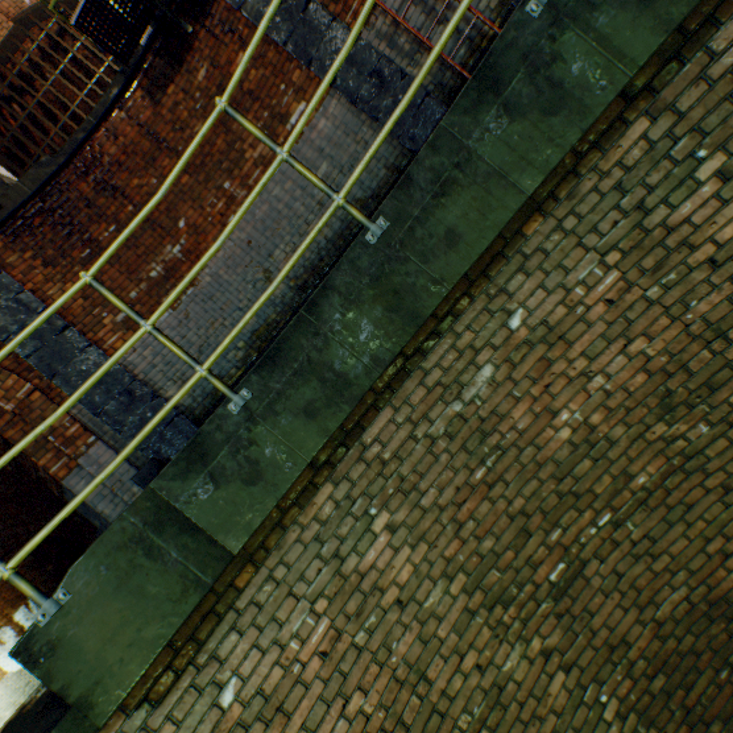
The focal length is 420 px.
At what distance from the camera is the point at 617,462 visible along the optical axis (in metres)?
3.10

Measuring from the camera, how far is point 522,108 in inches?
90.0

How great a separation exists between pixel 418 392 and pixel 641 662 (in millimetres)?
2621

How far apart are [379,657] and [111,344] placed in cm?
531

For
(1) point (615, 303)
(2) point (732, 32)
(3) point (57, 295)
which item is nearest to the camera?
(2) point (732, 32)

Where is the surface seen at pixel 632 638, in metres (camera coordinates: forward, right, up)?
(3.21, 1.99, -2.03)

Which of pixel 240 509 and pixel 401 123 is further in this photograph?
pixel 401 123

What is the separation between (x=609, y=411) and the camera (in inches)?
120

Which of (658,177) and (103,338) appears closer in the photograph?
(658,177)

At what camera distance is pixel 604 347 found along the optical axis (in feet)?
9.57

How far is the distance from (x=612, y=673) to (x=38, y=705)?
3941 millimetres

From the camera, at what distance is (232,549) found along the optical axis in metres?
2.68

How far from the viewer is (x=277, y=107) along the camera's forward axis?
19.2 ft

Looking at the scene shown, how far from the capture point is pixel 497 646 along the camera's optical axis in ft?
10.3

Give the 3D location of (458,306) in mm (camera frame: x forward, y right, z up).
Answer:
(3047, 670, 443)

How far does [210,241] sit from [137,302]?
1363 mm

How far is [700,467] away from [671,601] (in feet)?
3.51

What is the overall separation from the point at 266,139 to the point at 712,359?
327cm

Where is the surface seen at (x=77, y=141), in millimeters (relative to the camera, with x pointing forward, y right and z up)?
(6110, -4216, 3290)

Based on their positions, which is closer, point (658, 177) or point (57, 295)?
point (658, 177)

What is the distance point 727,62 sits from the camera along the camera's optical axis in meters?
2.12

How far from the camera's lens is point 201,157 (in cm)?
615

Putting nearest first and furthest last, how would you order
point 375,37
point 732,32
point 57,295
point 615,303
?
point 732,32, point 615,303, point 375,37, point 57,295
